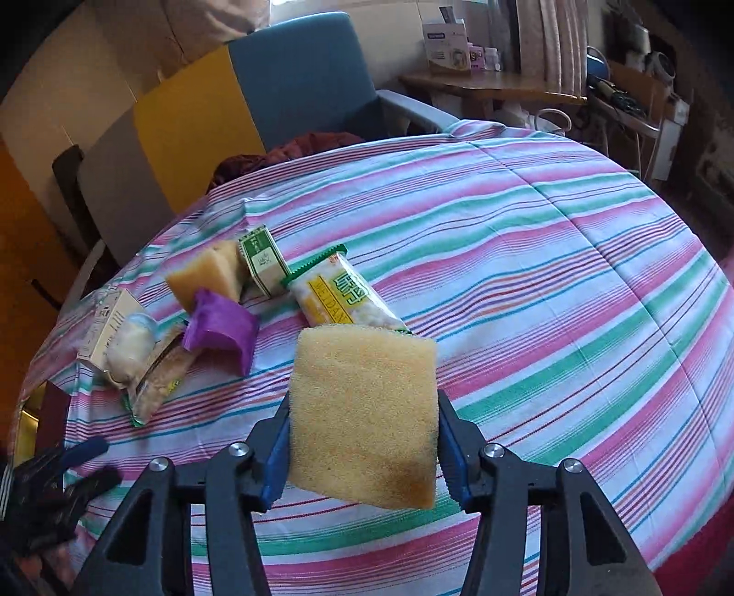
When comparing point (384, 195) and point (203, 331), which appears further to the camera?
point (384, 195)

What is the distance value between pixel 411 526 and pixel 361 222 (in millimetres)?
255

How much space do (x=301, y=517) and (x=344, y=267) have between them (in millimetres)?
174

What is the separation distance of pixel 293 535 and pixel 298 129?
2.923 feet

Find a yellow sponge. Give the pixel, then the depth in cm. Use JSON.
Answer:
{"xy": [365, 413], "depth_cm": 9.4}

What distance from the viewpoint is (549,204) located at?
0.235 metres

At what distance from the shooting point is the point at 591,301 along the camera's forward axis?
167 millimetres

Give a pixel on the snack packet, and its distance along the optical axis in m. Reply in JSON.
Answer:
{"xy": [342, 294], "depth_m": 0.195}

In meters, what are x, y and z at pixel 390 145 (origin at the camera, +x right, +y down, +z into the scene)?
(0.038, -0.266, 0.368)

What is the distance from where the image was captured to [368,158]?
354mm

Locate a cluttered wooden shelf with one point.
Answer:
(491, 85)

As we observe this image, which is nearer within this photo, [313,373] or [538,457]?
[313,373]

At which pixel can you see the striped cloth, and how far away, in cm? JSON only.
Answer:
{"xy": [551, 275], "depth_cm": 18.8}

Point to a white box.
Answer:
(108, 328)

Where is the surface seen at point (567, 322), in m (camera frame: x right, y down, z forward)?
(0.144, 0.002, 0.163)

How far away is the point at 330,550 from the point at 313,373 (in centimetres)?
10.9

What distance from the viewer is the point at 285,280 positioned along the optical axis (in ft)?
0.744

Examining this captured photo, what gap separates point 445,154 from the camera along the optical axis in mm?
326

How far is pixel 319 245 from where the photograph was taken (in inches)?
10.26

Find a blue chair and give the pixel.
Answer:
(303,78)

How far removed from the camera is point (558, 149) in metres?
0.305

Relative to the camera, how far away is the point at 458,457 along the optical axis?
0.244 ft

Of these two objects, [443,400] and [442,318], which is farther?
[442,318]
